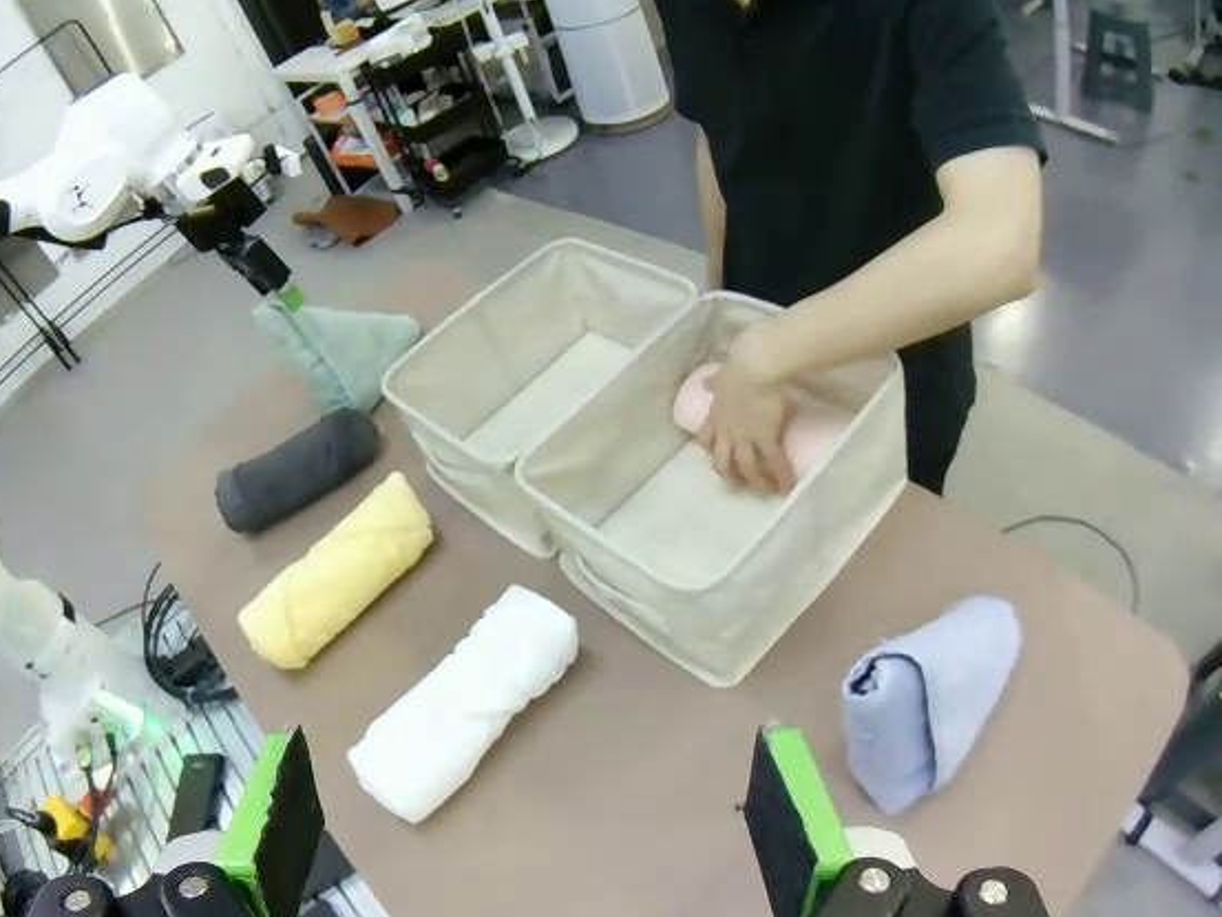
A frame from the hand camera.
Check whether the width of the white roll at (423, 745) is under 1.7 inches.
no
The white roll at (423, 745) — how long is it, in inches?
approx. 8.4 inches
